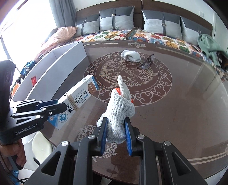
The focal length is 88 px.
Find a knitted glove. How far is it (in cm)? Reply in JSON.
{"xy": [119, 112], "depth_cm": 10.9}
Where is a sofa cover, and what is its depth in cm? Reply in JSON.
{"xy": [154, 37], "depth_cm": 74.8}
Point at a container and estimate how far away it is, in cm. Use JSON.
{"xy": [67, 60], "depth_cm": 34.0}
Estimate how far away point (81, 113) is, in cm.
25.1
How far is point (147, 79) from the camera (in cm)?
29.5
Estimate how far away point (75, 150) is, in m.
0.063
